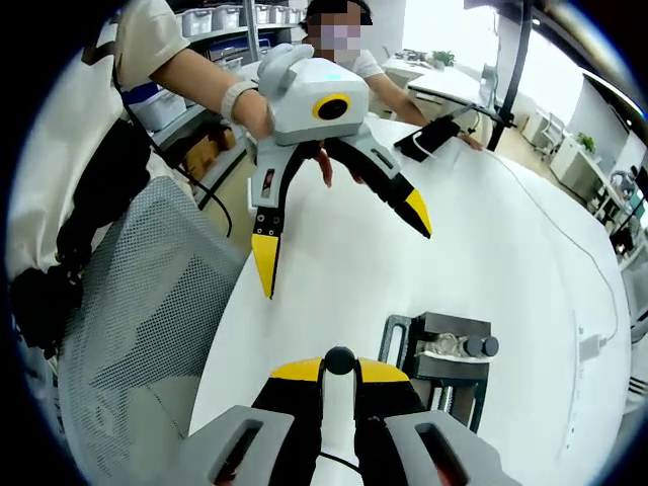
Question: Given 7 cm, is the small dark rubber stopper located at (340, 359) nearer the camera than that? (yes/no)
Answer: no

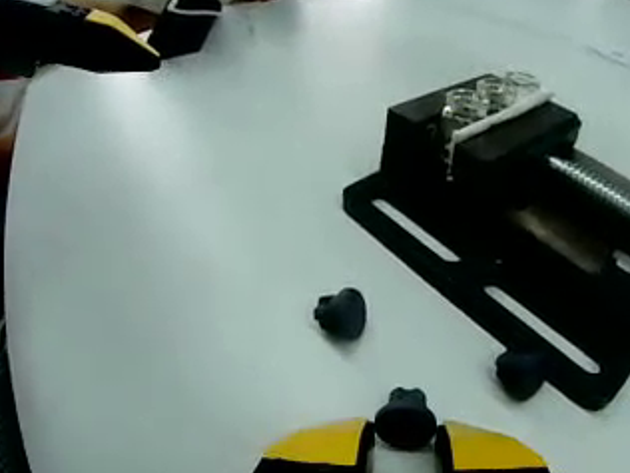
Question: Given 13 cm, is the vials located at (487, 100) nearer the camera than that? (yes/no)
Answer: no

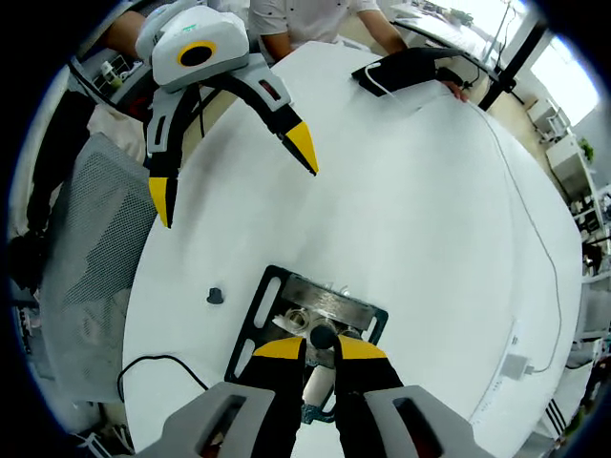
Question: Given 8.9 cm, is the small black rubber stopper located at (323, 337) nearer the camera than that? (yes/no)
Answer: no

